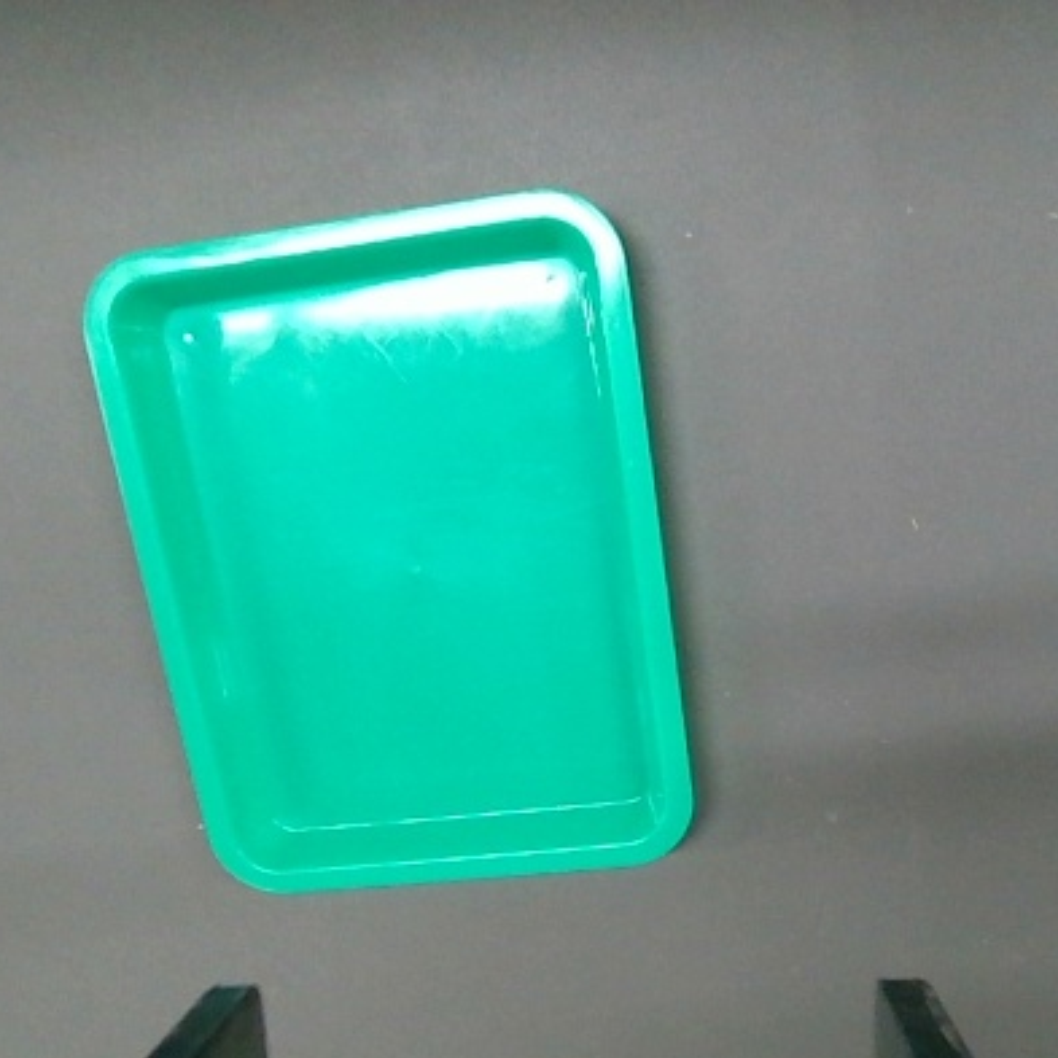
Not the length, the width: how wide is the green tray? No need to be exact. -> 10 in
